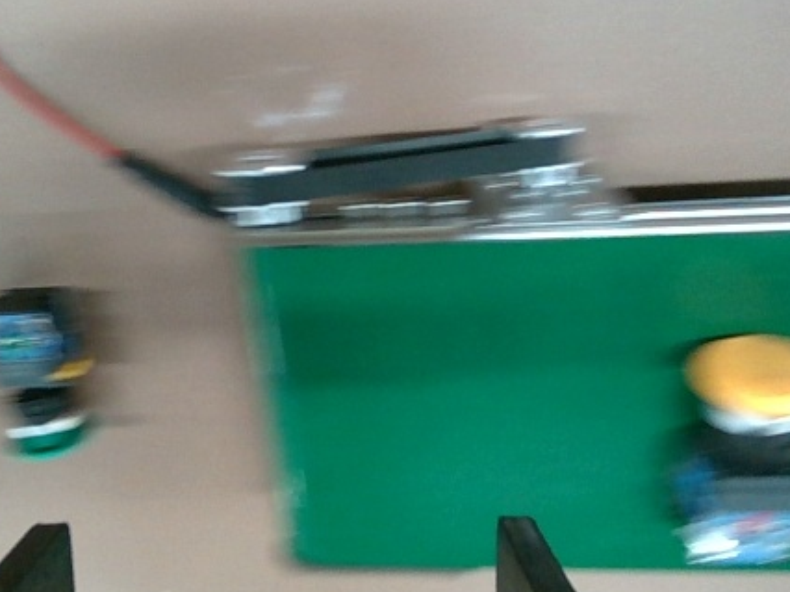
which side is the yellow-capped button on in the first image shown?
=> Right.
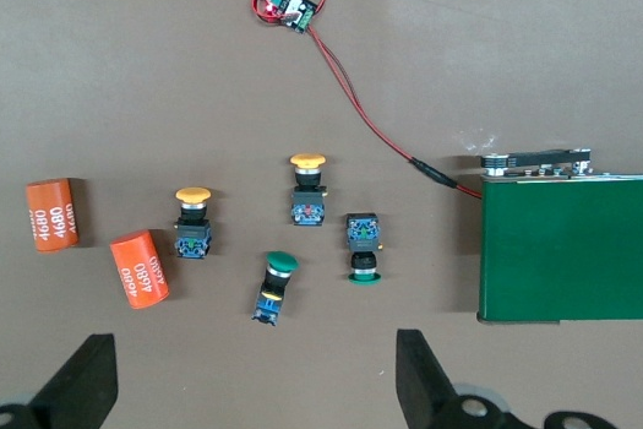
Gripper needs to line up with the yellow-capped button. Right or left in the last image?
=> Left.
